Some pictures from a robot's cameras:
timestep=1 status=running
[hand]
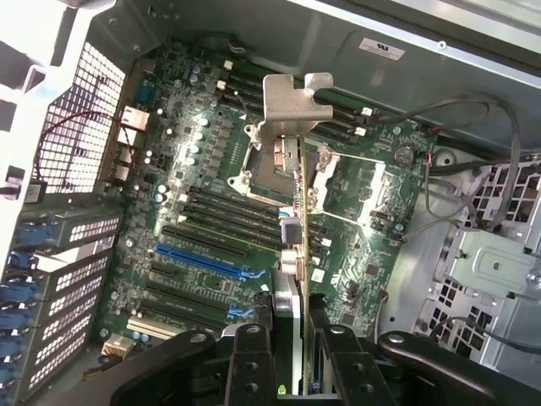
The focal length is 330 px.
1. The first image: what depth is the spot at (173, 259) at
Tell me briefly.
The spot at (173, 259) sits 34.4 centimeters from the camera.
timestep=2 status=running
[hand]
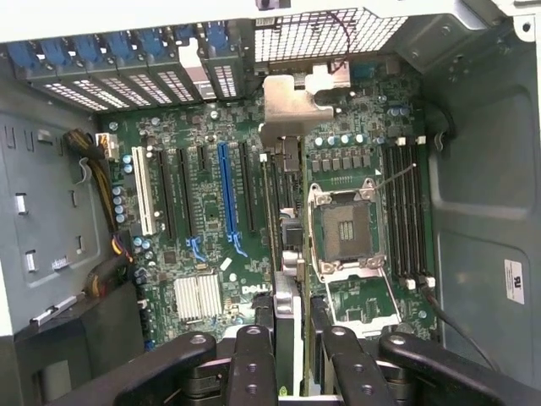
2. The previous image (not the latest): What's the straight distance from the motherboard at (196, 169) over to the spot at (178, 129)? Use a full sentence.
A straight line from the motherboard at (196, 169) to the spot at (178, 129) would be 4.4 centimeters long.
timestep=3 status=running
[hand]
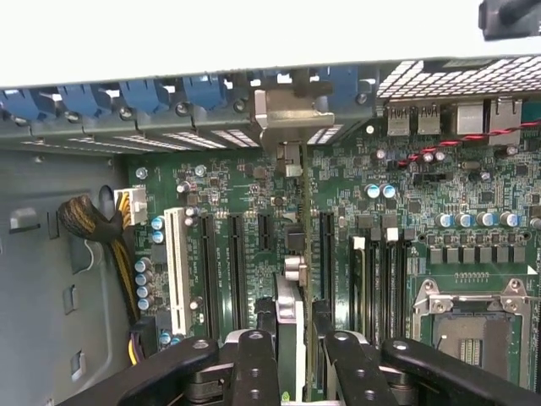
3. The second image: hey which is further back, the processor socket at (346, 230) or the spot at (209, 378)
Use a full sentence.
For the processor socket at (346, 230) versus the spot at (209, 378), the deeper object is the processor socket at (346, 230).
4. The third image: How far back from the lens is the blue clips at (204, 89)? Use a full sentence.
From where the picture was taken, the blue clips at (204, 89) are about 10.1 centimeters away.
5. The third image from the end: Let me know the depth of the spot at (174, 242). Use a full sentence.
From the lens, the spot at (174, 242) is about 34.3 centimeters away.
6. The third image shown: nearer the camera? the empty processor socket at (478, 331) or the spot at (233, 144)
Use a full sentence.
Between the spot at (233, 144) and the empty processor socket at (478, 331), the nearer to the camera turns out to be the spot at (233, 144).
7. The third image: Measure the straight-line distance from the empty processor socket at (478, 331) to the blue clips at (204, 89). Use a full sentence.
The 3D distance between the empty processor socket at (478, 331) and the blue clips at (204, 89) comes to 23.3 centimeters.
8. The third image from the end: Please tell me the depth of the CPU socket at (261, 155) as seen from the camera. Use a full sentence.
The range from the camera to the CPU socket at (261, 155) is 33.9 centimeters.
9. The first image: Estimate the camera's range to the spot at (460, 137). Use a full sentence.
The spot at (460, 137) lies at roughly 35.2 centimeters from the camera.
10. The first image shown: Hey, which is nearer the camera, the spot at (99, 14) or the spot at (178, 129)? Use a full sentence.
Of the spot at (99, 14) and the spot at (178, 129), the shallower in depth is the spot at (99, 14).
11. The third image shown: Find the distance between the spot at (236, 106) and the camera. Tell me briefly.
The spot at (236, 106) sits 11.3 centimeters from the camera.
